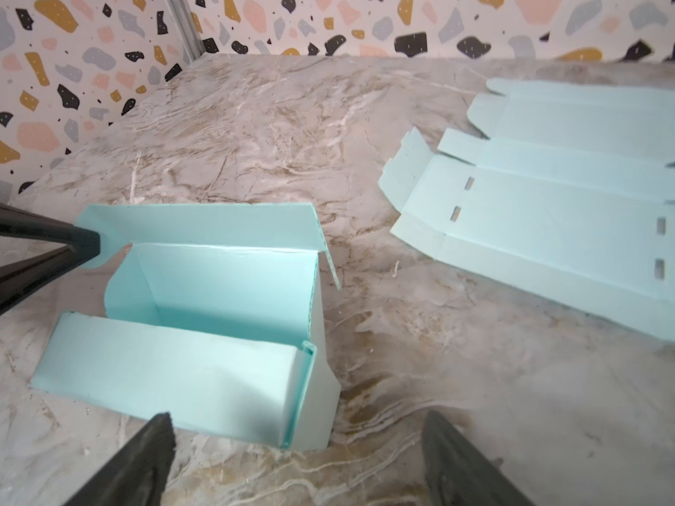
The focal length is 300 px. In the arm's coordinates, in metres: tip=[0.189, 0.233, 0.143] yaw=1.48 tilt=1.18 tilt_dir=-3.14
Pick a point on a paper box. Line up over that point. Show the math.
Paper box: at (207, 342)
Where the gripper would land: (341, 479)
Gap right in the picture ≈ -0.047 m
Gap up in the picture ≈ 0.040 m
Picture right, in the arm's axes = (cos(yaw), sin(yaw)) = (cos(1.48), sin(1.48)) = (0.091, 0.996)
Picture up, in the arm's axes = (-sin(yaw), cos(yaw)) = (-0.996, 0.091)
Move = gap right × picture right + gap up × picture up = -0.047 × (0.091, 0.996) + 0.040 × (-0.996, 0.091) = (-0.044, -0.043) m
Target = tip + move = (0.189, 0.233) + (-0.044, -0.043) = (0.145, 0.190) m
Length of the move = √((-0.044)² + (-0.043)²) = 0.062 m
Lined up before moving (within 0.02 m)? 0.062 ≥ 0.02, so no
